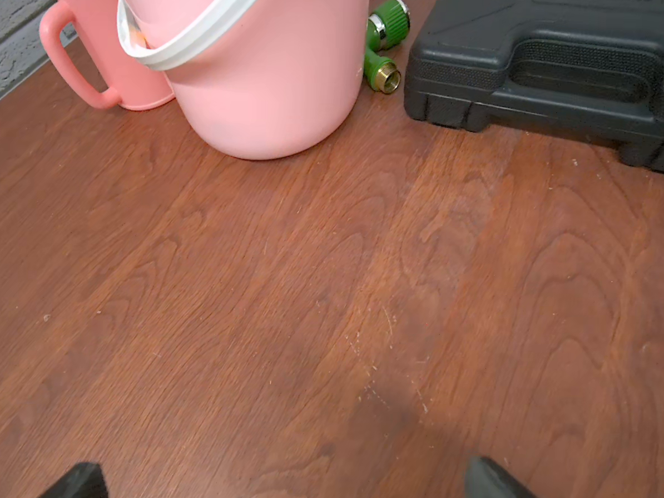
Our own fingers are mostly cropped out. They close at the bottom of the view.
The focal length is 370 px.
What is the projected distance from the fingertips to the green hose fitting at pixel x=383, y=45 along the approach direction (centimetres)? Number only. 37.7
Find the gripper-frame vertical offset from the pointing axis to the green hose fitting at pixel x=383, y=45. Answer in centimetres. 10.9 up
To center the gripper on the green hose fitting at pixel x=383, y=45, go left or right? right
